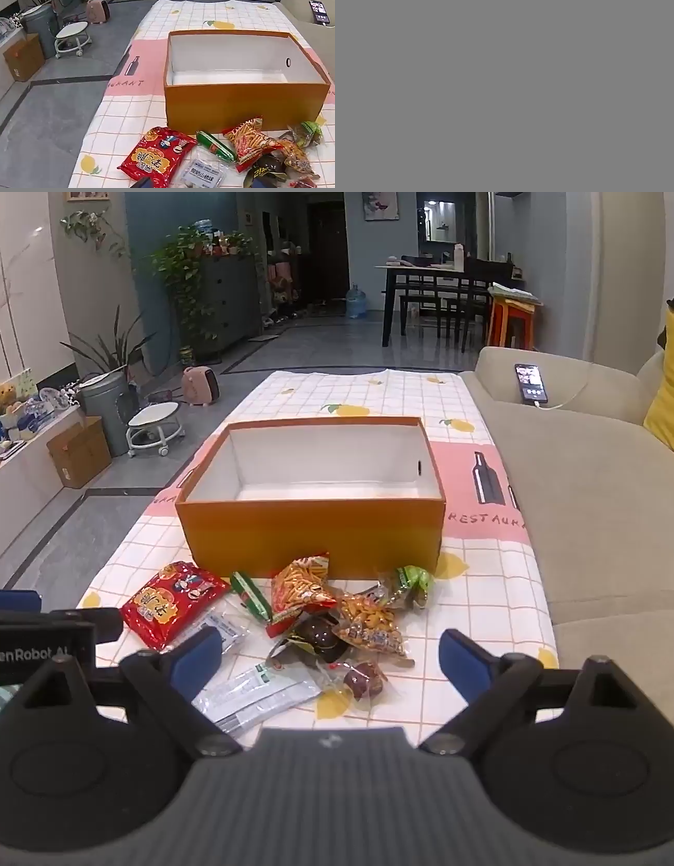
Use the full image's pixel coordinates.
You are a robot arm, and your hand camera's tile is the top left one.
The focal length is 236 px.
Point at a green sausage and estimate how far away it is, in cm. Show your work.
Pixel: (216, 146)
Endpoints: (195, 133), (236, 159)
Span in the image = √((236 - 195)² + (159 - 133)²) = 49 px
True span ≈ 8.6 cm
Depth = focal length · true span / span in the image = 236 · 8.6 / 49 = 41.4 cm
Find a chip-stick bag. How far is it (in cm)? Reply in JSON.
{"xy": [249, 143], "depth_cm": 37.3}
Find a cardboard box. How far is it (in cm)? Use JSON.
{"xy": [23, 57], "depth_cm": 119.2}
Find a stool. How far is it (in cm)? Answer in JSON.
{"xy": [72, 29], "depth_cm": 139.4}
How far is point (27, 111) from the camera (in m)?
1.07
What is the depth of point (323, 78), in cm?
39.3
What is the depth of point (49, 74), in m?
1.31
